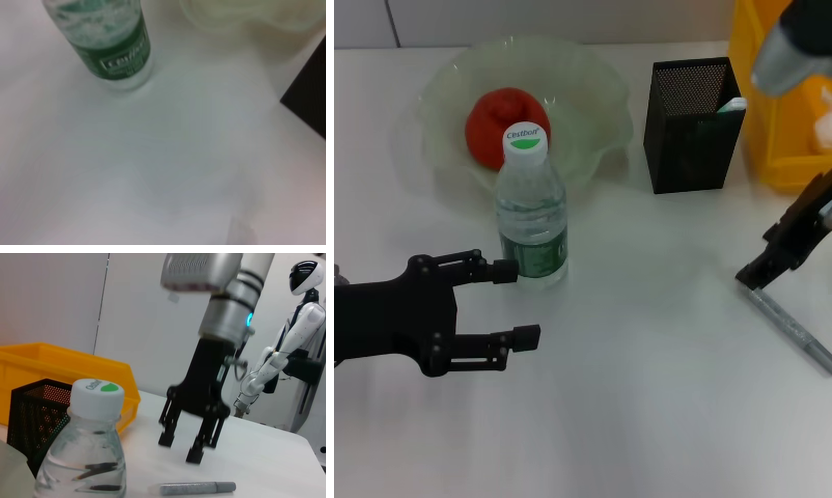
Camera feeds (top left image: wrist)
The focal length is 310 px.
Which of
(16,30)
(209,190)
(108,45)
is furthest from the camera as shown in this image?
(16,30)

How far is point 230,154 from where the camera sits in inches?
10.22

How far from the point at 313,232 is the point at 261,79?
131 mm

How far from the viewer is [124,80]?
0.26 meters

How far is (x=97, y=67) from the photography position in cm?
23.8

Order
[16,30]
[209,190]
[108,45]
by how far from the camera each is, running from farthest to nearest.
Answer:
[16,30] > [209,190] > [108,45]

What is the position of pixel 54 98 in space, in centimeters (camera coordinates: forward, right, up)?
(29.1, -10.5, 2.3)

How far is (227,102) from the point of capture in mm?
274

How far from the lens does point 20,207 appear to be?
0.26 meters

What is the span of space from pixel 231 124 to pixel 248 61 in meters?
0.06

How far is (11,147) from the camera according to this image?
0.28 metres

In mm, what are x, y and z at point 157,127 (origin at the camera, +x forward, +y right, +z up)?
(273, -8, -4)

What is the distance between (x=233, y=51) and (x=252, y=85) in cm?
3.8

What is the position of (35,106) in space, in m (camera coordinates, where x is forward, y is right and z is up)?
(0.290, -0.122, 0.016)

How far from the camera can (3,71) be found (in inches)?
11.96

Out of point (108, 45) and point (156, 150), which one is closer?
point (108, 45)

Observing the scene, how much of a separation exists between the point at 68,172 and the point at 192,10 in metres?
0.19

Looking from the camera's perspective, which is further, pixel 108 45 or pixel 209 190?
pixel 209 190

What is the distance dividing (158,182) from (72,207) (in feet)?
0.24

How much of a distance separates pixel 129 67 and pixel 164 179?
0.10 meters

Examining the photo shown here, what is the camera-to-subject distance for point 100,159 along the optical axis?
0.27 metres

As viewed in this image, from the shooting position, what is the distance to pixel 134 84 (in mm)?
276

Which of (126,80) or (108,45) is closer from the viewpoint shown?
(108,45)
